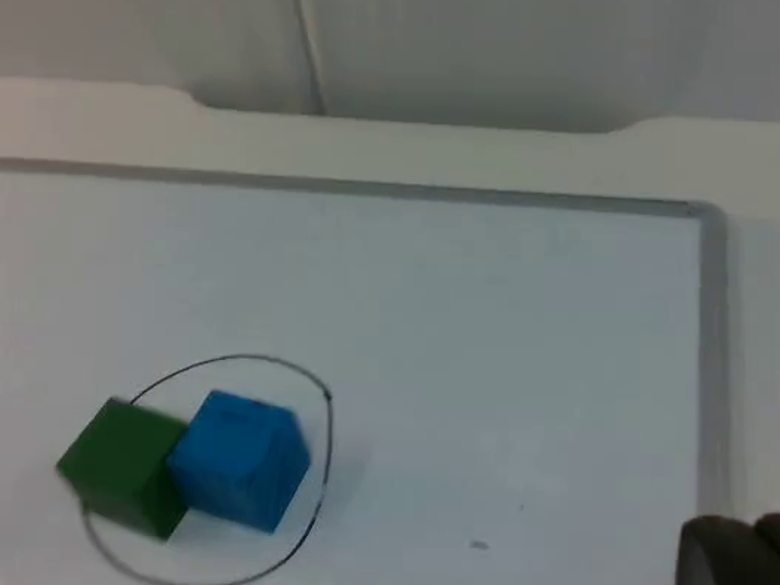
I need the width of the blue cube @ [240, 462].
6.9 cm
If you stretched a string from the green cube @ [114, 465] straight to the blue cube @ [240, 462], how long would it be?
6.5 cm
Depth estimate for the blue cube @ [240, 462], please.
43.7 cm
